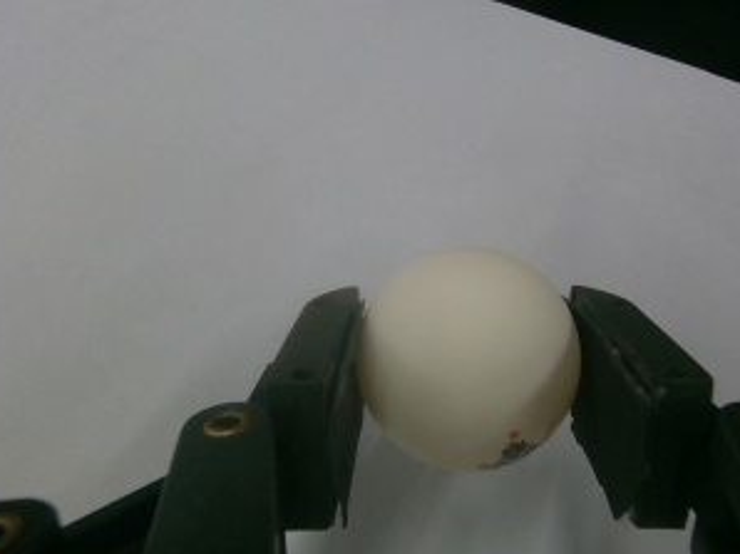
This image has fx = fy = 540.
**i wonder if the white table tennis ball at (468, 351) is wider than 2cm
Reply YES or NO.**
YES

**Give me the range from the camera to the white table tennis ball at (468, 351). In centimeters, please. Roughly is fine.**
7cm

